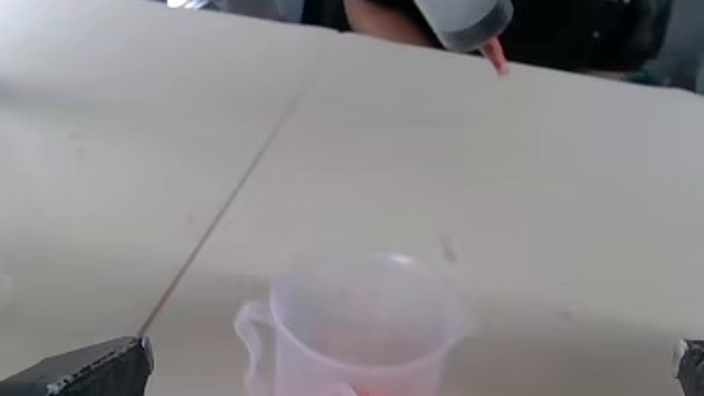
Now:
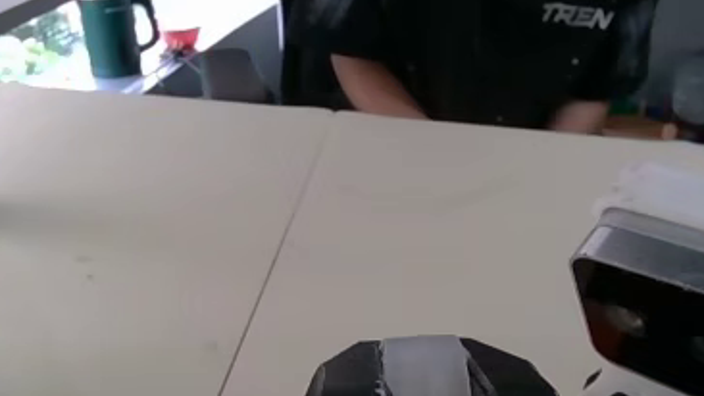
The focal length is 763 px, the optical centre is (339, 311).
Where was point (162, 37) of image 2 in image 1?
out of view
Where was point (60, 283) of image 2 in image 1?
[52, 153]
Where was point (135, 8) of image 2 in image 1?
out of view
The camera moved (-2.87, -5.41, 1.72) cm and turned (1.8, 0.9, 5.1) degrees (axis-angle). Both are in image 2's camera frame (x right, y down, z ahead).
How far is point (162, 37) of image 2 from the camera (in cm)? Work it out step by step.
Same point in image 1: out of view, so can't triangulate
Depth by eye: about 158.2 cm
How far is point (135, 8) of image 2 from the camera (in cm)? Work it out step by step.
Same point in image 1: out of view, so can't triangulate
Depth by eye: about 148.2 cm
